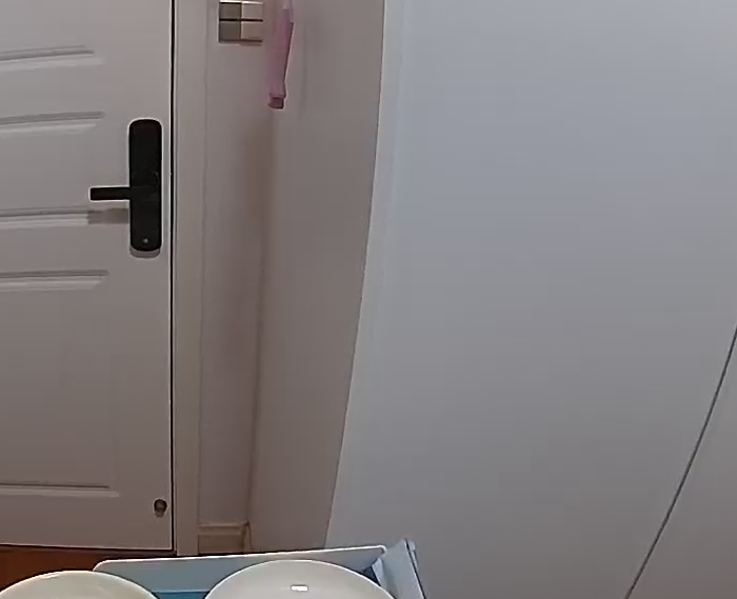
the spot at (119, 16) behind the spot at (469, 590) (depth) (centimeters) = 26.6
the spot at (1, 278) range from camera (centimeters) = 108.1
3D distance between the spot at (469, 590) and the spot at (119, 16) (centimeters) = 104.0
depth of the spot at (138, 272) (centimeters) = 115.6
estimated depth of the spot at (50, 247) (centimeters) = 109.3
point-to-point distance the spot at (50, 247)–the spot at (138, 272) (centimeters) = 17.3
